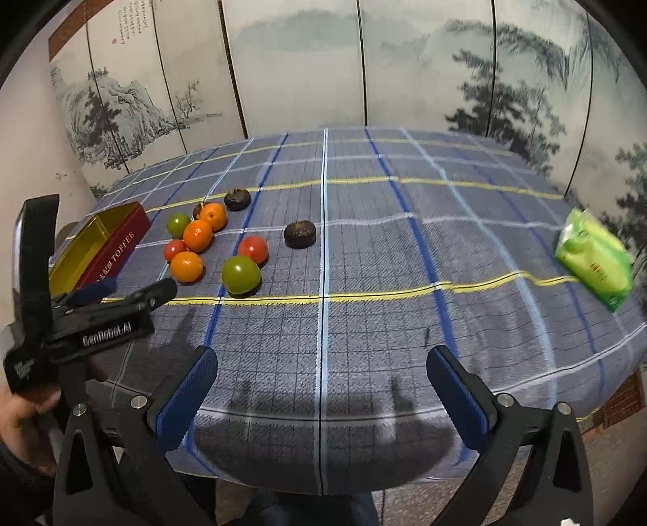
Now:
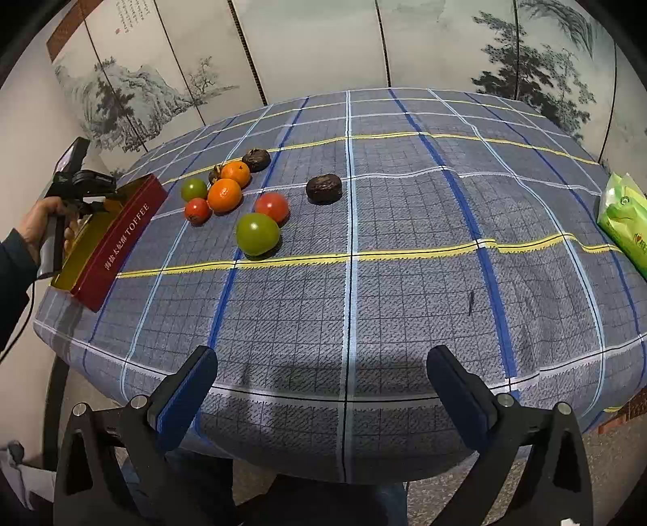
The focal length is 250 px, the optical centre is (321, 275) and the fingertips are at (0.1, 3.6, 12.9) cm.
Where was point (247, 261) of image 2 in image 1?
[230, 298]
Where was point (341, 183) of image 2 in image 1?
[315, 229]
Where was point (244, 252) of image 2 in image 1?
[228, 290]
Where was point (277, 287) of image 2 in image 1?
[258, 323]
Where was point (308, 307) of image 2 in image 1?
[286, 342]
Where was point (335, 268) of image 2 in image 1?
[309, 308]
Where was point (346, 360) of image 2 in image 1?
[319, 386]
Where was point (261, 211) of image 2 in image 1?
[244, 253]
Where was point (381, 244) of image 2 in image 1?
[349, 288]
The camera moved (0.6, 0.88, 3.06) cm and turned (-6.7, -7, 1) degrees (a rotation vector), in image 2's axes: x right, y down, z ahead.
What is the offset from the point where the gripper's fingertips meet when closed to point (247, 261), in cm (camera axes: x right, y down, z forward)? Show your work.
Match in image 1: (230, 298)
Lens distortion: too large to triangulate
Depth by eye: about 21.7 cm
Right of the camera: about -6.7 cm
Down from the camera: about -1.2 cm
From the fingertips = (right, down, depth) - fingertips = (-6.7, -1.2, 21.7) - (0.1, 3.6, 12.9) = (-6.8, -4.8, 8.8) cm
Is that point where the fingertips would close? no
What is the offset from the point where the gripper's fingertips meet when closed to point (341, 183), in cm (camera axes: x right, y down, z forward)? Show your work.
Match in image 1: (315, 229)
Lens distortion: too large to triangulate
Depth by eye: about 23.5 cm
Right of the camera: about 1.9 cm
Down from the camera: about -9.1 cm
From the fingertips = (right, down, depth) - fingertips = (1.9, -9.1, 23.5) - (0.1, 3.6, 12.9) = (1.8, -12.7, 10.6) cm
Is that point where the fingertips would close? no
